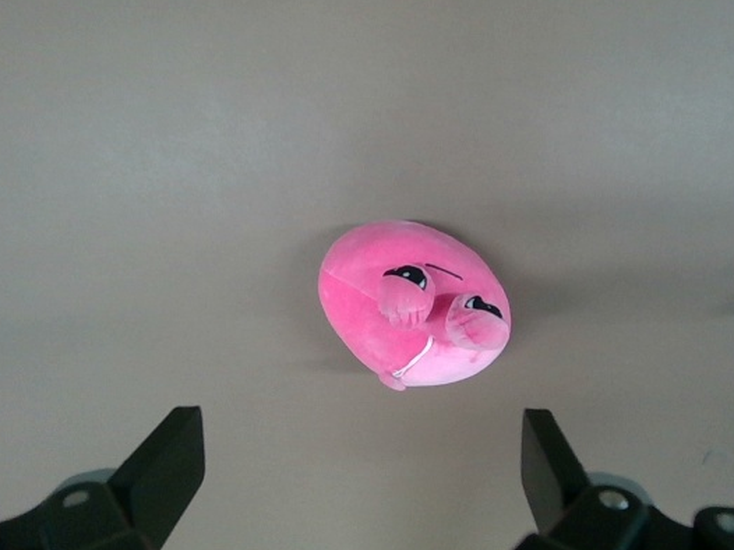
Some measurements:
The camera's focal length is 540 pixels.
What's the sideways correction so the jaws line up with the pink toy? Give it in centimeters. Format: JSON Positive means right.
Answer:
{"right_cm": 2.2}
gripper pushed 14 cm where it points... still short of the pink toy? Format: JSON
Answer:
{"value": true}
